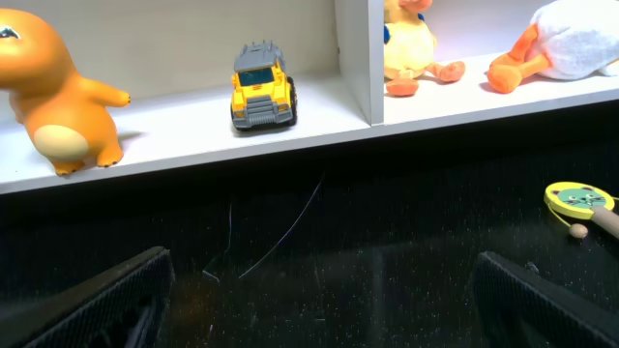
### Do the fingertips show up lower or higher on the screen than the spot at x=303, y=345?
Higher.

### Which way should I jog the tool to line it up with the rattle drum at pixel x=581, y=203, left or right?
Right.

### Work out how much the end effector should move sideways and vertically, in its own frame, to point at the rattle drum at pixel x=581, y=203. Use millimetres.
247 millimeters right, 78 millimeters down.

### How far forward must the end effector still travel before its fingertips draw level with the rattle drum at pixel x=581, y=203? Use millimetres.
192 millimeters.

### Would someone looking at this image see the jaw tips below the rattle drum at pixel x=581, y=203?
Yes.

